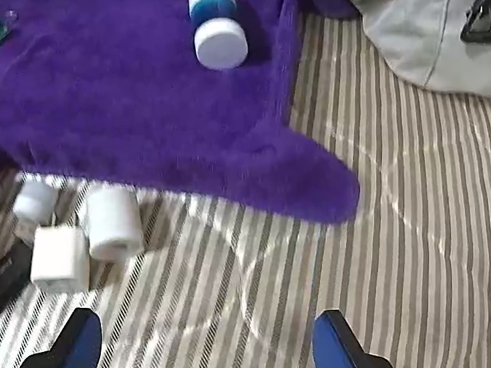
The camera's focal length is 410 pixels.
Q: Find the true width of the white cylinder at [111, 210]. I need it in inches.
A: 1.2 in, roughly.
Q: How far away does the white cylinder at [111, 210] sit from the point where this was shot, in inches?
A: It's 8.2 in away.
